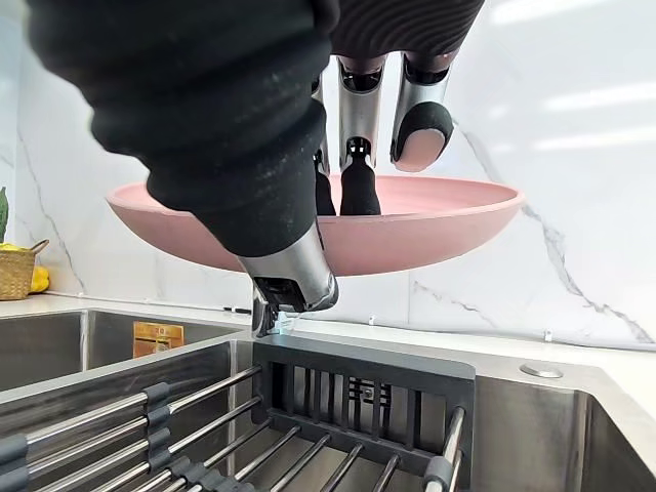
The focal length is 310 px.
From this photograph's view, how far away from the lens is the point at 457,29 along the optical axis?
0.069m

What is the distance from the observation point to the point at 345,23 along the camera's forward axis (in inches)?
2.52

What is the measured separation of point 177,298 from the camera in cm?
58.8

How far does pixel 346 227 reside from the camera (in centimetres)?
9.1

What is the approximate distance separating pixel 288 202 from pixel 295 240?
0.013m

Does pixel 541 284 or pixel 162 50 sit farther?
pixel 541 284

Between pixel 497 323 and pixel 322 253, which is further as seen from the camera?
pixel 497 323

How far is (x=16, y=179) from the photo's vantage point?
779 millimetres

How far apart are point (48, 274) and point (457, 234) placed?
94.6cm

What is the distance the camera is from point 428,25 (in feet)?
0.214

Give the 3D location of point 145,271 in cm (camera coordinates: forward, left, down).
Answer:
(61.9, 34.7, 2.8)

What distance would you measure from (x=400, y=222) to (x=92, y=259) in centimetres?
78.2

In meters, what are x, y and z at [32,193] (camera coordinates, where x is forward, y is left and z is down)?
(0.757, 0.702, -0.156)

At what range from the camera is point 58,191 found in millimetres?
715

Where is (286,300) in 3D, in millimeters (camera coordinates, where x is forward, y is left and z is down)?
(99, 11, 14)

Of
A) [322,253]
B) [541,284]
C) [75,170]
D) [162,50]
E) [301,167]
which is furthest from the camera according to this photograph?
[75,170]

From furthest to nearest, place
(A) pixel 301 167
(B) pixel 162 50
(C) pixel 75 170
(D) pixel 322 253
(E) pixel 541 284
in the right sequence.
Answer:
(C) pixel 75 170
(E) pixel 541 284
(D) pixel 322 253
(A) pixel 301 167
(B) pixel 162 50

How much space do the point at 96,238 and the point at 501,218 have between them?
78.0 cm

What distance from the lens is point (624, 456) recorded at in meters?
0.121

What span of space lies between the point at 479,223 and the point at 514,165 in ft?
1.035

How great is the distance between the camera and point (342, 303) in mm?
445

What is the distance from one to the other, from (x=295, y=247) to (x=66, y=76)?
0.050 m

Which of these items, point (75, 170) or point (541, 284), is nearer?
point (541, 284)
